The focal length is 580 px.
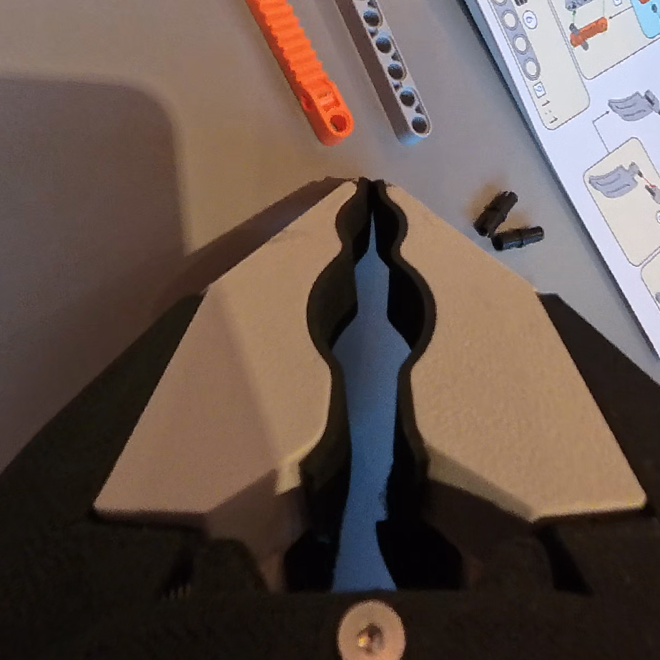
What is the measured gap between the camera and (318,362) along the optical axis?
0.280 ft

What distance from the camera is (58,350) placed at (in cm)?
12.6

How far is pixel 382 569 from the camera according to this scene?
14.8 centimetres

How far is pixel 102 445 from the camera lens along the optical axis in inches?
3.06

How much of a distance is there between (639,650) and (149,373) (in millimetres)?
66

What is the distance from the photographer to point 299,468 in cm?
7.3

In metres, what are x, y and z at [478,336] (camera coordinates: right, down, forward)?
(0.023, 0.000, 0.087)

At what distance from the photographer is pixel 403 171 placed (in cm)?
15.5

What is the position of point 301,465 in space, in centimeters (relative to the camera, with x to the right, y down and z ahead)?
(-0.3, 1.5, 7.4)

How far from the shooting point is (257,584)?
64 millimetres

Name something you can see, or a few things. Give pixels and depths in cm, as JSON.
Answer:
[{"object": "long grey holed beam", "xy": [366, 19], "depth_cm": 15.0}, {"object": "orange toothed beam", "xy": [288, 38], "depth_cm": 13.8}]

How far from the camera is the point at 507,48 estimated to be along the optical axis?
0.529ft
